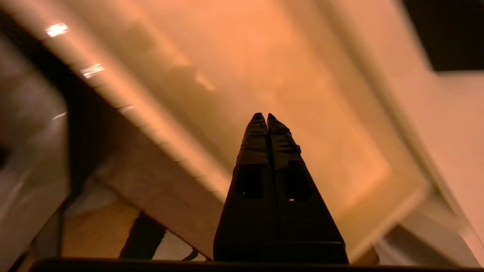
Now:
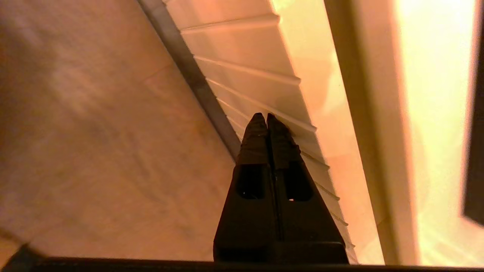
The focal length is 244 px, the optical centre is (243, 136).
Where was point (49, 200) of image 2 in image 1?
[152, 175]
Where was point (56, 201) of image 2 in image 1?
[157, 177]
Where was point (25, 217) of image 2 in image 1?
[139, 189]
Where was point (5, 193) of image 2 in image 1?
[126, 172]
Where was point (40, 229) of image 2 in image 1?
[149, 199]
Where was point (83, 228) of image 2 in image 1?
[177, 197]
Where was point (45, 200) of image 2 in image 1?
[150, 176]
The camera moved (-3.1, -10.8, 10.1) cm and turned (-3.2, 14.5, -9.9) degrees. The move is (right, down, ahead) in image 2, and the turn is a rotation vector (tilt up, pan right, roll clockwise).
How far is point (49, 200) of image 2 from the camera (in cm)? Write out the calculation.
Match in image 1: (152, 175)
Lens distortion: small
Corrected for the turn = (152, 175) rotated by (3.2, -14.5, 9.9) degrees = (68, 142)
Shift in y = 142 − 200 = -58 px
Pixels from centre = 142 − 136 = 6 px
Depth = (focal length × move down − pixels from centre × move ahead) ÷ shift = (244 × (-10.8) − 6 × 10.1) ÷ (-58) = (-2635.2 − 60.6) ÷ (-58) = -2695.8 ÷ (-58) = 46.5 cm
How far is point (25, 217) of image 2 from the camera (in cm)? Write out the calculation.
Match in image 1: (139, 189)
Lens distortion: small
Corrected for the turn = (139, 189) rotated by (3.2, -14.5, 9.9) degrees = (49, 155)
Shift in y = 155 − 217 = -62 px
Pixels from centre = 155 − 136 = 19 px
Depth = (focal length × move down − pixels from centre × move ahead) ÷ shift = (244 × (-10.8) − 19 × 10.1) ÷ (-62) = (-2635.2 − 191.9) ÷ (-62) = -2827.1 ÷ (-62) = 45.6 cm
